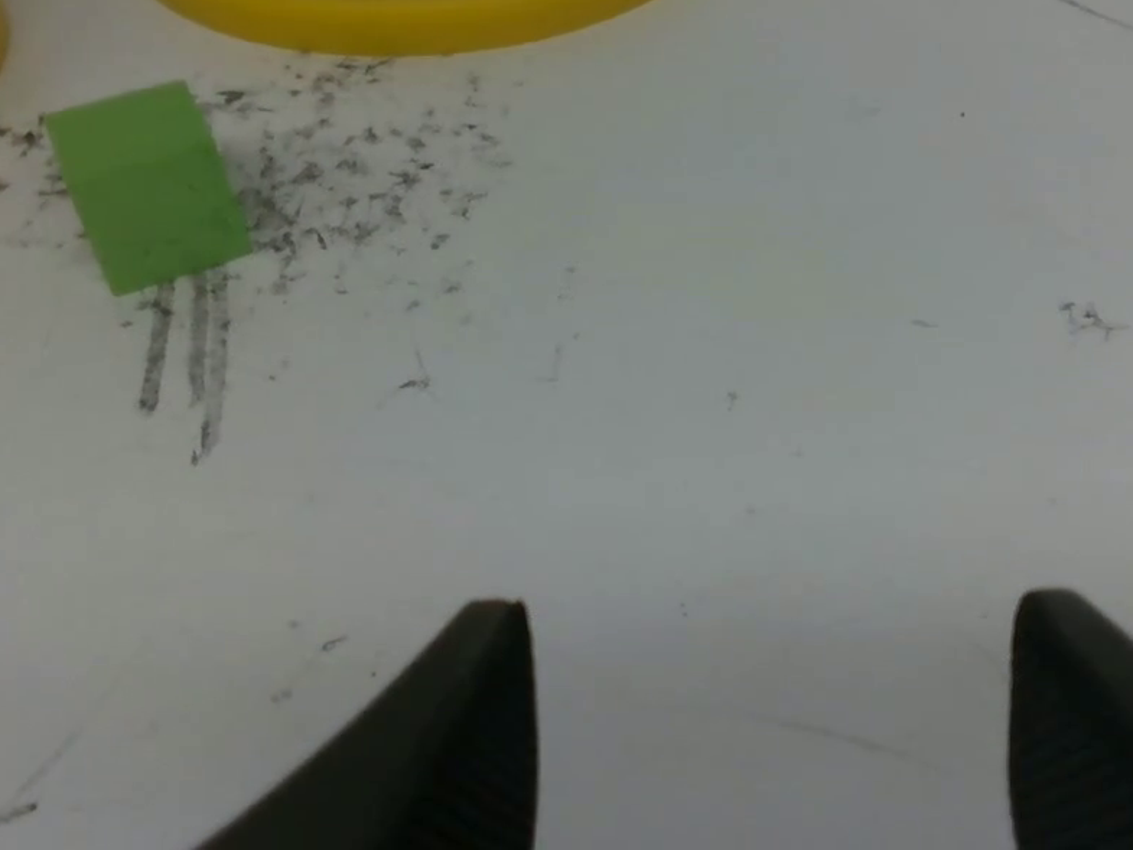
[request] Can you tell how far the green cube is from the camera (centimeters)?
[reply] 31.6 centimetres
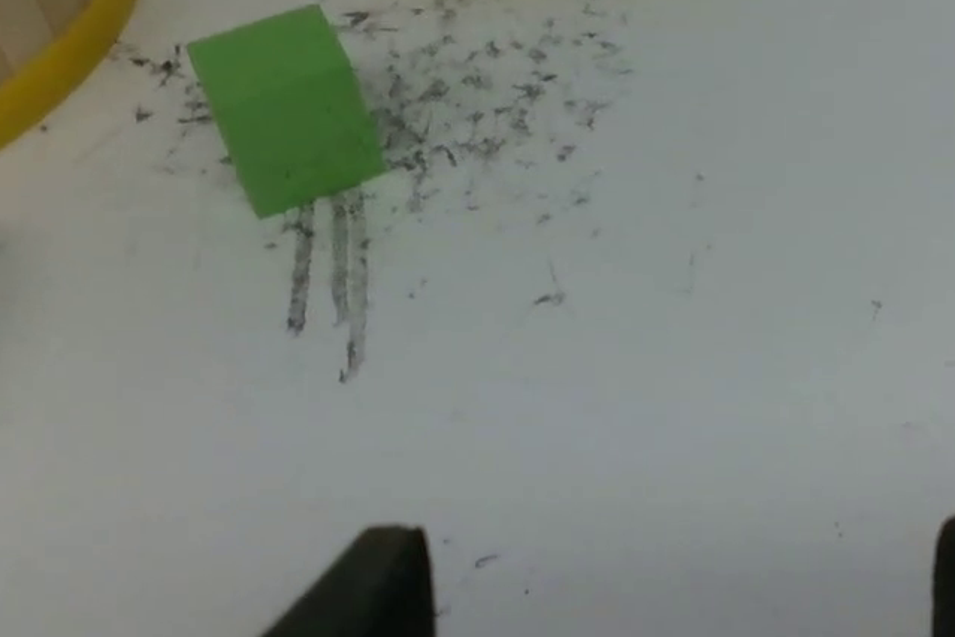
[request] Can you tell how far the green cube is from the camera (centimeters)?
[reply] 33.1 centimetres
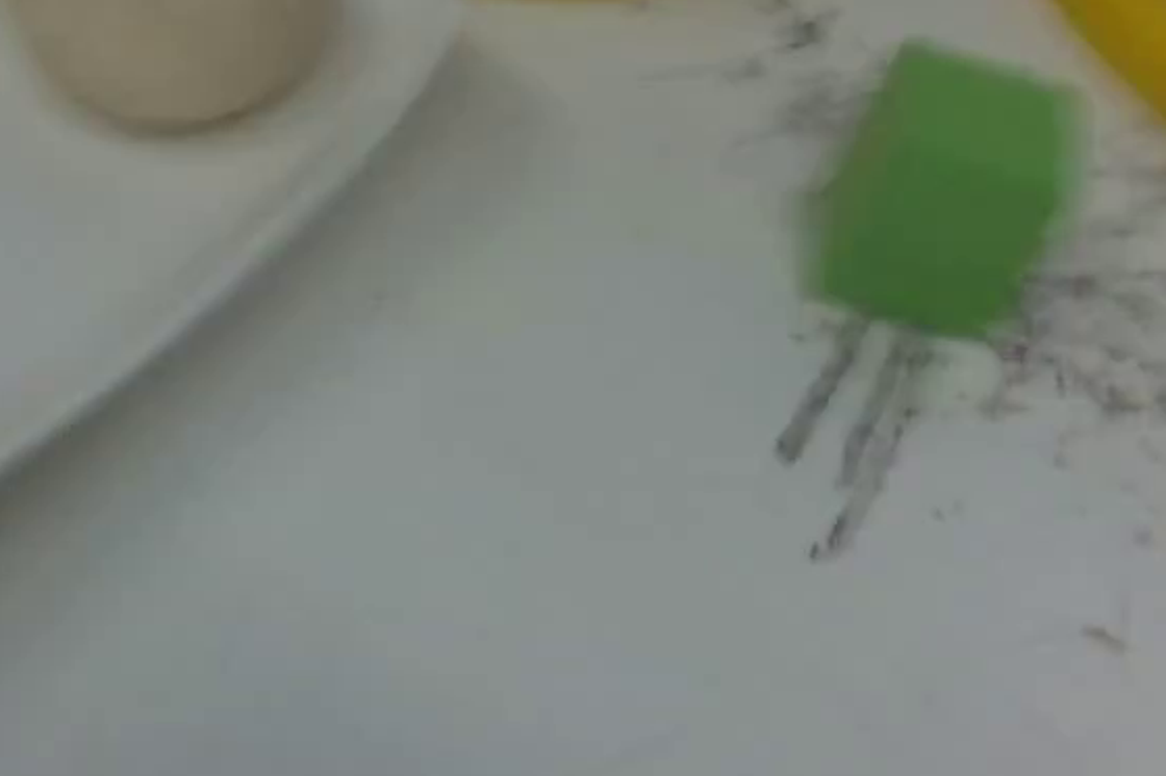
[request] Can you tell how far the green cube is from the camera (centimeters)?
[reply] 32.9 centimetres
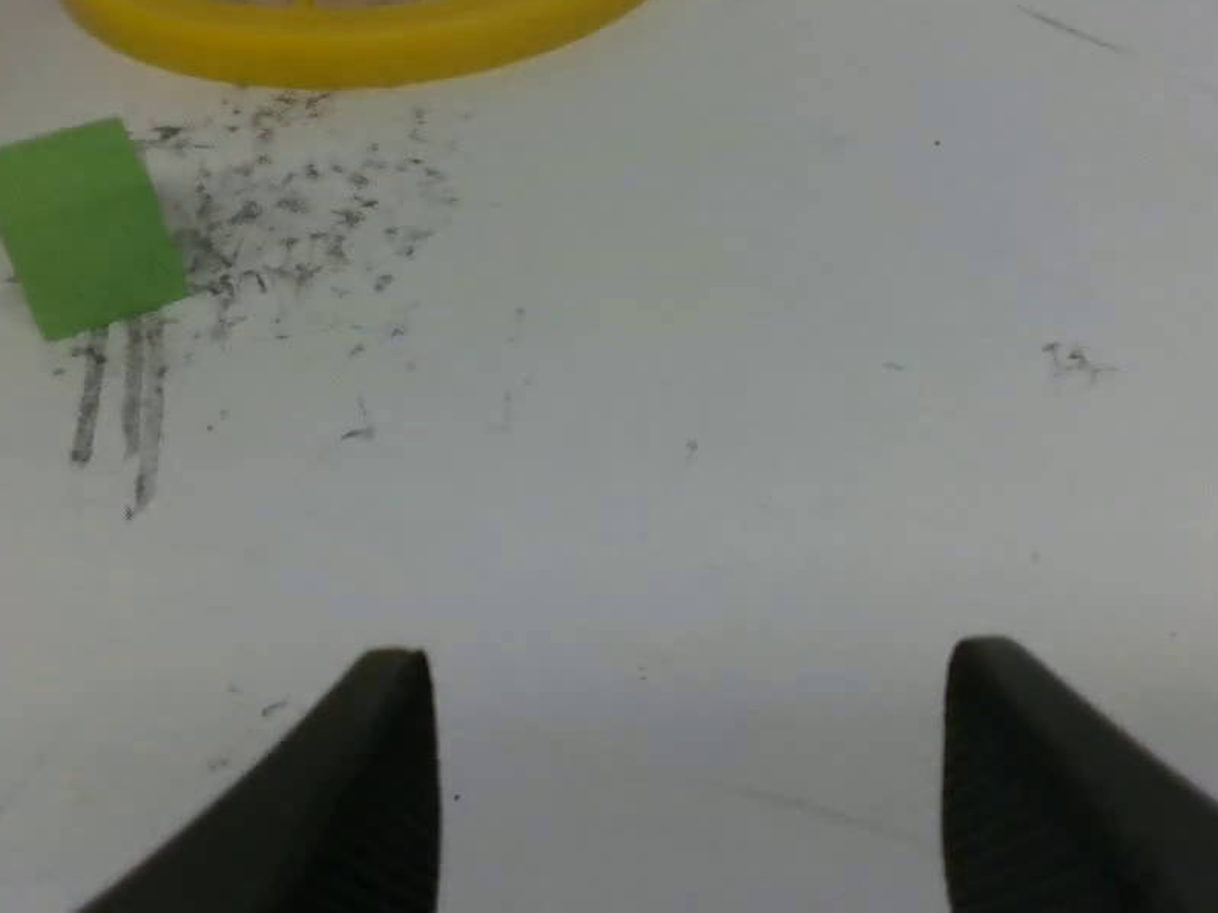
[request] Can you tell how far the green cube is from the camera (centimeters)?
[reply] 31.8 centimetres
